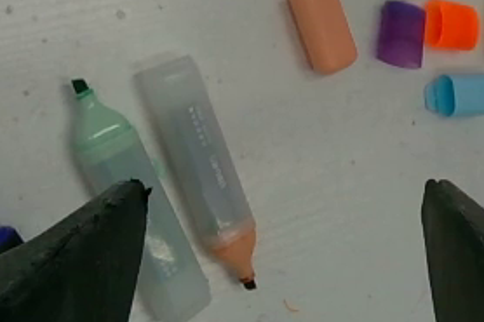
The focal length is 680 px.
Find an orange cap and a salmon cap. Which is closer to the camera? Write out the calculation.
Orange cap: pixel (451, 21), depth ~ 36.9 cm
Salmon cap: pixel (321, 26), depth ~ 31.2 cm
Depths: 31.2 < 36.9
Closer to the camera: salmon cap
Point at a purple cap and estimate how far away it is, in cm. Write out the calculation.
Pixel: (399, 35)
Endpoints: (398, 66), (403, 0)
Size in the image = sqrt((403 - 398)**2 + (66 - 0)**2) = 66 px
Physical size ~ 3.4 cm
Depth = focal length * physical size / size in the image = 680 * 3.4 / 66 = 35.0 cm
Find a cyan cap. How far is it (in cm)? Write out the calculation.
Pixel: (465, 94)
Endpoints: (463, 73), (463, 117)
Size in the image = 117 - 73 = 44 px
Physical size ~ 2.4 cm
Depth = focal length * physical size / size in the image = 680 * 2.4 / 44 = 37.1 cm
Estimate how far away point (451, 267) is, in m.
0.123
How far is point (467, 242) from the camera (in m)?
0.111
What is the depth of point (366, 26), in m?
0.349
